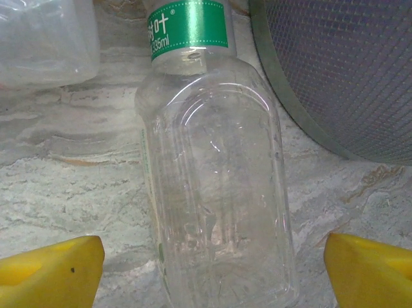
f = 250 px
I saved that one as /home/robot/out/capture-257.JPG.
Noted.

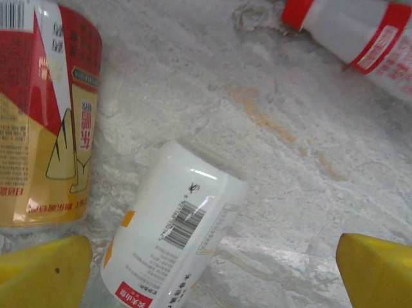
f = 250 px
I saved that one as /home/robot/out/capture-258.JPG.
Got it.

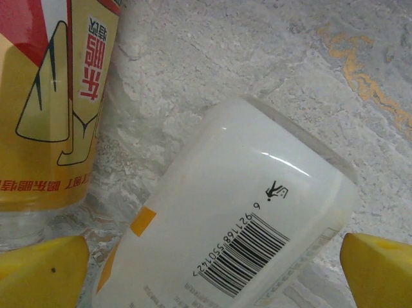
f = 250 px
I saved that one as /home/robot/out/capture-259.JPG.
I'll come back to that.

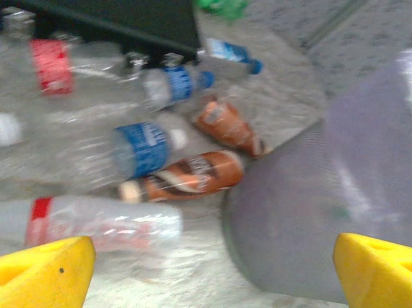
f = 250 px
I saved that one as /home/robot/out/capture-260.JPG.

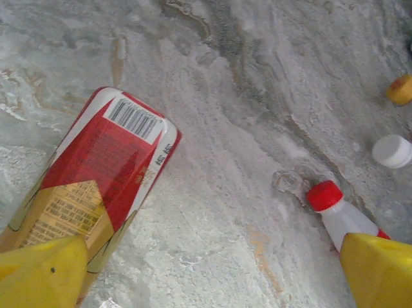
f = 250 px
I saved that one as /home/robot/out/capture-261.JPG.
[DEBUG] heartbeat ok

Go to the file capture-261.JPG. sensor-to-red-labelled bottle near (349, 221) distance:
9.0 inches.
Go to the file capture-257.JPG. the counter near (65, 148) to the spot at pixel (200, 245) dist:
3.3 inches.
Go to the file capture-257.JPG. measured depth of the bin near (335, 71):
4.7 inches.
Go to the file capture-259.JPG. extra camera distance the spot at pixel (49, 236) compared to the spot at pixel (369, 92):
1.4 inches.
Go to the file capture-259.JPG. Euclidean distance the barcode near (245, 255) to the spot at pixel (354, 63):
4.4 inches.
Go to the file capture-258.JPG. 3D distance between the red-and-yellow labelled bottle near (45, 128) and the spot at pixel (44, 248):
3.8 inches.
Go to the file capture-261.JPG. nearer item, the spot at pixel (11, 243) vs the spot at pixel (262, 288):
The spot at pixel (11, 243).
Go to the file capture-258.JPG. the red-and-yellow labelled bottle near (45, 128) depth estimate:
5.9 inches.
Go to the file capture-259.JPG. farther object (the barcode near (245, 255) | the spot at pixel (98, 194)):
The spot at pixel (98, 194).
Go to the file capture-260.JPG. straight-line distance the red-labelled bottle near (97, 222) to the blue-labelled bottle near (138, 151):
3.4 inches.
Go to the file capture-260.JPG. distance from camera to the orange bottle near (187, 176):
12.6 inches.
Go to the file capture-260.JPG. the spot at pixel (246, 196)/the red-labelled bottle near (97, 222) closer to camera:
The red-labelled bottle near (97, 222).
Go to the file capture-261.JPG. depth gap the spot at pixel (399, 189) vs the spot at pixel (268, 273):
2.0 inches.
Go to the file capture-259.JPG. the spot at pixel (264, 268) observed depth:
3.0 inches.
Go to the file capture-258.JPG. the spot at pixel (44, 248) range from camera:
3.2 inches.
